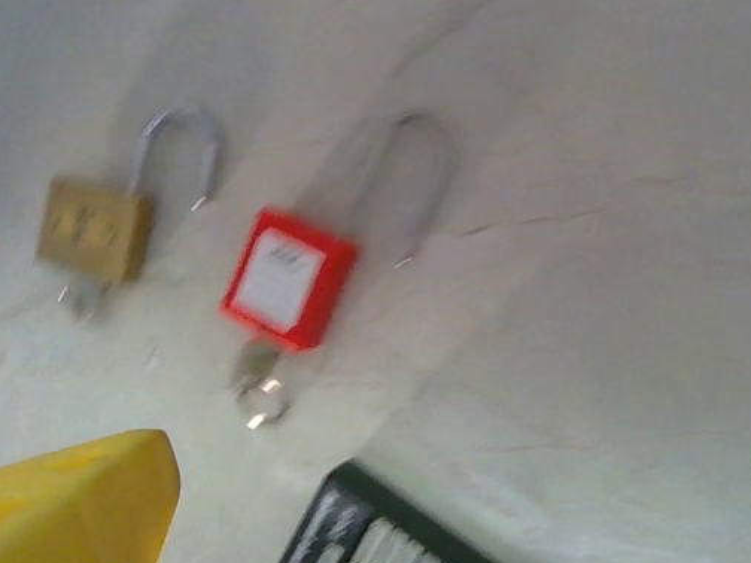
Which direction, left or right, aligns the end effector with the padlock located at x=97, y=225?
left
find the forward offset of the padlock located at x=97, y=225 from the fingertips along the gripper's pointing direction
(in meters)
0.161
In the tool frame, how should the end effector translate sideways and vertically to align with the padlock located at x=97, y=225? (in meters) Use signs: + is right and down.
[-0.158, 0.034]
